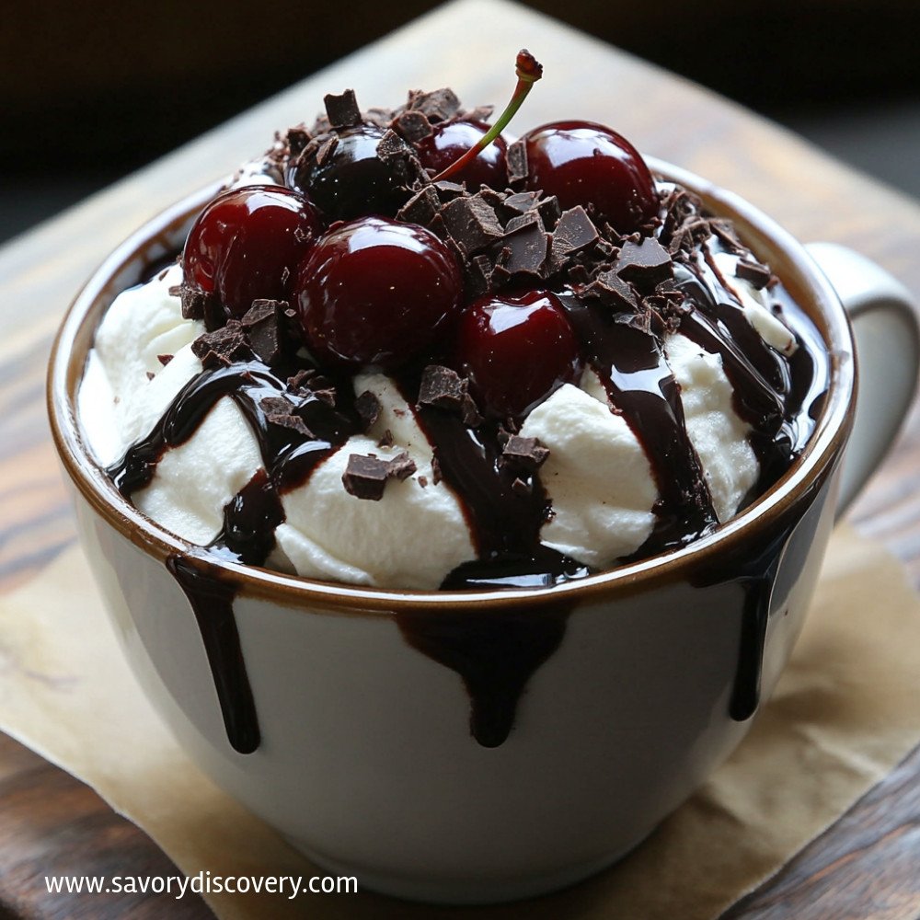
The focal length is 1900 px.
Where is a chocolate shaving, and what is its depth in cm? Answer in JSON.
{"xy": [374, 474], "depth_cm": 23.8}
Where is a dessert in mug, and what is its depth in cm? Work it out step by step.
Location: (449, 362)
Edge pixels: (90, 367), (824, 350)
Size in pixels = √((824 − 90)² + (367 − 350)²) = 734 px
Actual size ≈ 9.8 cm
Distance = focal length × actual size ÷ size in pixels = 1900 × 9.8 ÷ 734 = 25.4 cm
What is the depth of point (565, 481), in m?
0.25
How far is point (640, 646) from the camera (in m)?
0.24
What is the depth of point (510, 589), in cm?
23.6
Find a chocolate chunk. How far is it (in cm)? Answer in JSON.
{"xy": [471, 224], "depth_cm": 26.1}
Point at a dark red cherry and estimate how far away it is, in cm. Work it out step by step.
Location: (375, 293)
Edge pixels: (300, 316), (458, 265)
Size in pixels = √((458 − 300)² + (316 − 265)²) = 166 px
Actual size ≈ 2.2 cm
Distance = focal length × actual size ÷ size in pixels = 1900 × 2.2 ÷ 166 = 25.2 cm
